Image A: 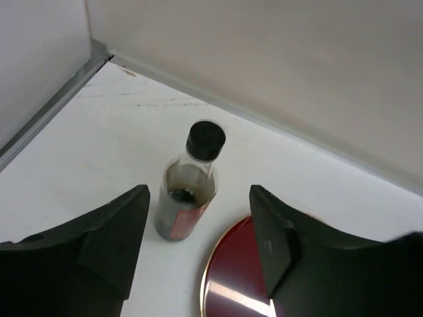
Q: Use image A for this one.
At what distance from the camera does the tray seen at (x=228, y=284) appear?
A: 39.1 centimeters
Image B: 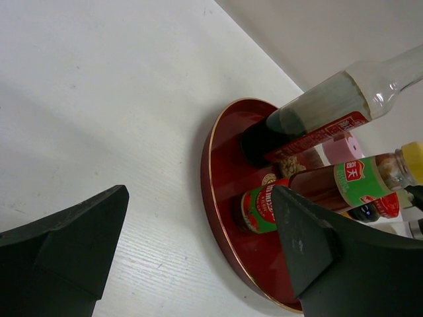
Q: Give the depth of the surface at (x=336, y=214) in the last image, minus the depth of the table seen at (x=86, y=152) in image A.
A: -35.6 centimeters
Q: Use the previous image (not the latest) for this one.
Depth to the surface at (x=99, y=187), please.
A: 42.6 centimeters
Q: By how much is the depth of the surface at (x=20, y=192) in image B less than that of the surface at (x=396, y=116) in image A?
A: 29.6 centimeters
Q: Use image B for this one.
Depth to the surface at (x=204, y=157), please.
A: 29.8 centimeters
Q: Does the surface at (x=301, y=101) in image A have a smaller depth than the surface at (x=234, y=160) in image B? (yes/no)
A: no
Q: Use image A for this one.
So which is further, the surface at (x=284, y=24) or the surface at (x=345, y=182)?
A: the surface at (x=345, y=182)
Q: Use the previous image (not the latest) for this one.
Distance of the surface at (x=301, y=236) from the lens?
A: 7.3 centimeters
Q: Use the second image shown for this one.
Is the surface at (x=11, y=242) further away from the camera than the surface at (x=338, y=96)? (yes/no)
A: no
